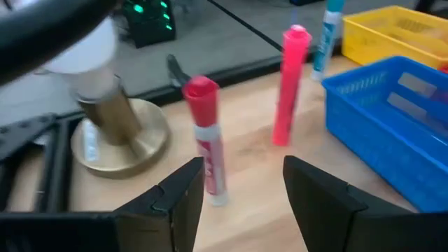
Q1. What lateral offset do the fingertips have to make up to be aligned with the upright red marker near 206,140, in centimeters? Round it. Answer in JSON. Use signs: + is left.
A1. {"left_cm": 2}

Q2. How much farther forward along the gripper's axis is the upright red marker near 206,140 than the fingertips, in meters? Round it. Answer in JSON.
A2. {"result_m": 0.03}

